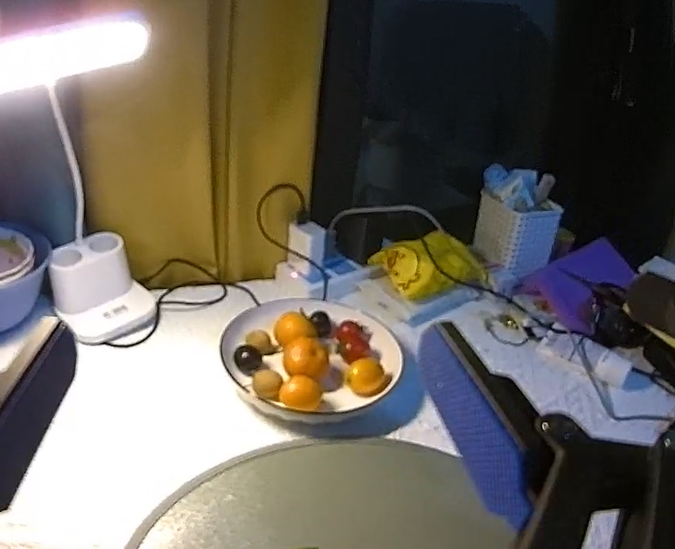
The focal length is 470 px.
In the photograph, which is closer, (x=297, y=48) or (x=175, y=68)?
(x=175, y=68)

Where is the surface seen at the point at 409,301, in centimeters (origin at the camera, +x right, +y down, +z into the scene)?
(8.8, 3.3, 56.9)

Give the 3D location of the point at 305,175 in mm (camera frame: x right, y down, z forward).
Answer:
(-37, -116, 545)

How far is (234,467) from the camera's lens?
0.343 meters

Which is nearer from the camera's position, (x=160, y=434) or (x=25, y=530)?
(x=25, y=530)

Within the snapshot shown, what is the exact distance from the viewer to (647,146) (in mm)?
929

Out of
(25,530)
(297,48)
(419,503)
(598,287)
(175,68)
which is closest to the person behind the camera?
(25,530)

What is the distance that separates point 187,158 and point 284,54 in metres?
0.150

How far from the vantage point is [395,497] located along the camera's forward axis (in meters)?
0.337

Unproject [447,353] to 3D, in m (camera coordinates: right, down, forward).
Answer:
(0.026, 0.019, 0.108)

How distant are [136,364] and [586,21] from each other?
111.2 centimetres

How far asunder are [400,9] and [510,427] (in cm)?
64.8

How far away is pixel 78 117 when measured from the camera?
0.411m

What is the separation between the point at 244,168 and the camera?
1.706 feet

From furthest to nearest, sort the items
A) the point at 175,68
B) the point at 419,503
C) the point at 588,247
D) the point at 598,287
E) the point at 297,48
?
the point at 588,247
the point at 598,287
the point at 297,48
the point at 175,68
the point at 419,503

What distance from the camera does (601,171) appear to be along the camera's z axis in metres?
1.079

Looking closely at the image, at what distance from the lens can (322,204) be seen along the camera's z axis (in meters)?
0.652

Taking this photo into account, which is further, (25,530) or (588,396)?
(588,396)

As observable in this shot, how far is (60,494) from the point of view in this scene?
27.5 centimetres

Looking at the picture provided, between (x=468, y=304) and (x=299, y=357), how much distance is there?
281 millimetres

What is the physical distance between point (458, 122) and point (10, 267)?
0.698 m

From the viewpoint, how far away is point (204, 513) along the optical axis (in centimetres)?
29.9

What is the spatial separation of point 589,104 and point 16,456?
4.073 ft
